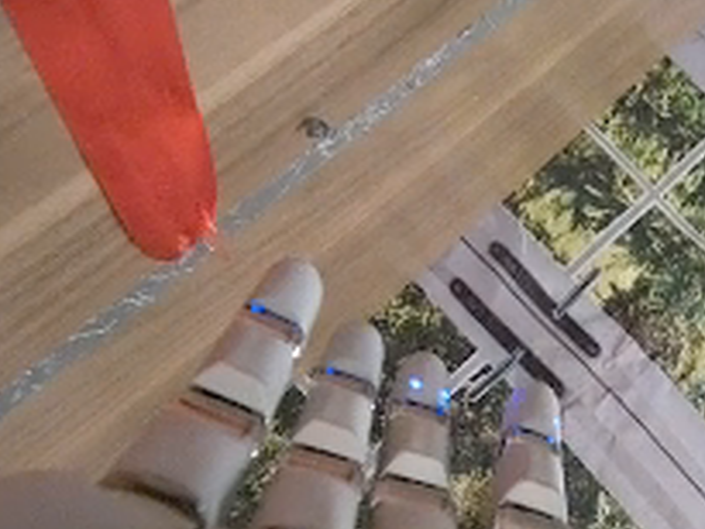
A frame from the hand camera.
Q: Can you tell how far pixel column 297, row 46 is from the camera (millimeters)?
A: 309 millimeters
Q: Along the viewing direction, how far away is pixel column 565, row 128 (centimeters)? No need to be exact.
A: 64 centimeters
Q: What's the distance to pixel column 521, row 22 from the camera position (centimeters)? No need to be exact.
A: 43 centimeters
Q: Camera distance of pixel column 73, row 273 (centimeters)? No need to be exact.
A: 31 centimeters
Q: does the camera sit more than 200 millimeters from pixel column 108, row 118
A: yes
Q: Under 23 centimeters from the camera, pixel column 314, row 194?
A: no
